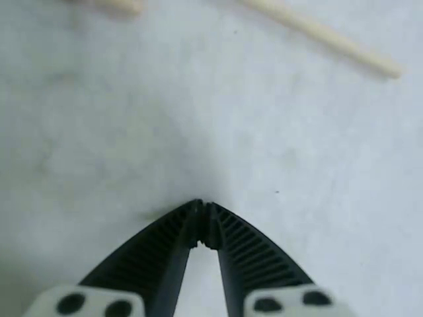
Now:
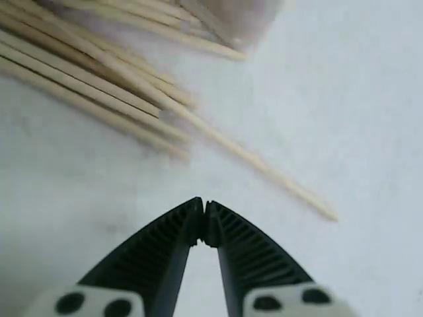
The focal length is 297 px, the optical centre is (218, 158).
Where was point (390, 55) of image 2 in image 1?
out of view
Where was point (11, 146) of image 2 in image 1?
out of view
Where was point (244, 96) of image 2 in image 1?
out of view
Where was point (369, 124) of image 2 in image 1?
out of view
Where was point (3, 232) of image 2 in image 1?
out of view
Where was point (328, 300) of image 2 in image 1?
on the gripper
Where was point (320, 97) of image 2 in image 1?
out of view
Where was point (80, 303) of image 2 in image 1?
on the gripper
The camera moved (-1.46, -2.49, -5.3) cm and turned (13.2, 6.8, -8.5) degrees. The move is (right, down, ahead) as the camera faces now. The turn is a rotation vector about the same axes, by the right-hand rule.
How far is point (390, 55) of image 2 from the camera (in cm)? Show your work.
Same point in image 1: out of view, so can't triangulate
Depth ≈ 19.3 cm
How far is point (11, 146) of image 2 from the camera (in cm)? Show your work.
Same point in image 1: out of view, so can't triangulate
Depth ≈ 14.7 cm
